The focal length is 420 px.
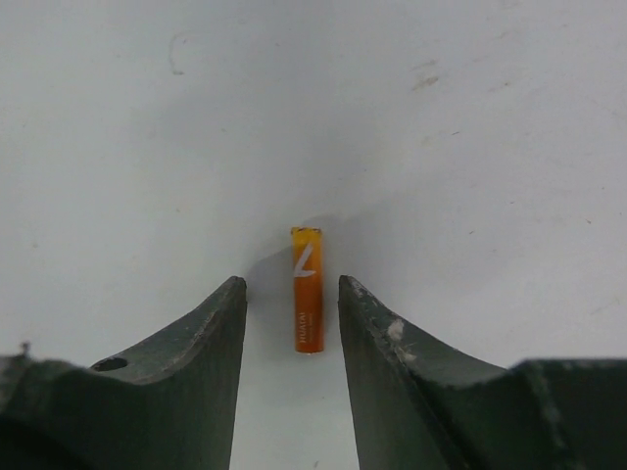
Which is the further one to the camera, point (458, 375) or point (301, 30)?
point (301, 30)

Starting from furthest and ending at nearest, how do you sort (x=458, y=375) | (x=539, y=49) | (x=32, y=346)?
(x=539, y=49) > (x=32, y=346) > (x=458, y=375)

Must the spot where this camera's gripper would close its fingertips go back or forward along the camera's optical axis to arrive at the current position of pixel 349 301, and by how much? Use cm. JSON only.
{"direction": "back", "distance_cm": 2.9}

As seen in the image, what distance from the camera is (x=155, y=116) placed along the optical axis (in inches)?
5.98

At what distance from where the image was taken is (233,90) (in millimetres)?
155

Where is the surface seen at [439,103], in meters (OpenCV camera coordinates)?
(0.047, -0.050, 0.161)

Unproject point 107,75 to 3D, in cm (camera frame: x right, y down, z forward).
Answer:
(-7.6, -5.9, 15.1)

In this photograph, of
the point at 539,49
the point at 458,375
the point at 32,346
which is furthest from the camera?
the point at 539,49

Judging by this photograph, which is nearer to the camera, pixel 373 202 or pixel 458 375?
pixel 458 375

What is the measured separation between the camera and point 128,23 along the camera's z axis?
0.153 m

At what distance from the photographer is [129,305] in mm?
147

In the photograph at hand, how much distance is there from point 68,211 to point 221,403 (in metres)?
0.097

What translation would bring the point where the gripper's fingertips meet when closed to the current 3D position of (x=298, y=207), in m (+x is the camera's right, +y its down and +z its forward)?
(0.002, -0.028, 0.005)

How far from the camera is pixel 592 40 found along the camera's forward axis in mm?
167

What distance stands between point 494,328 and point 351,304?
0.233ft

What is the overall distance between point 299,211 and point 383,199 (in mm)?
31

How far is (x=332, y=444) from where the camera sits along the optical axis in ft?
0.494

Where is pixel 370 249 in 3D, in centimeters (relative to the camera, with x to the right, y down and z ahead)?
(2.1, 0.5, 15.6)

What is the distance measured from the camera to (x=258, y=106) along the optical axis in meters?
0.155

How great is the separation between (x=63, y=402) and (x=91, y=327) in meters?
0.125

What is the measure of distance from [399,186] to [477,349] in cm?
6.6

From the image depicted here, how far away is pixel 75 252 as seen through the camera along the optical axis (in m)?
0.147

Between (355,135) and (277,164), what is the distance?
0.031 meters

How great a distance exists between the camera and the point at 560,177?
0.163m

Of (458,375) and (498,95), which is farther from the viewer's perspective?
(498,95)

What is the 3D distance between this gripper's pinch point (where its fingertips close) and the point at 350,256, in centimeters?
2.4

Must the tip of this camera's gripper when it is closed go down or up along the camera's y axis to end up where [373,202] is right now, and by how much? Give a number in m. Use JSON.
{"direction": "up", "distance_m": 0.030}
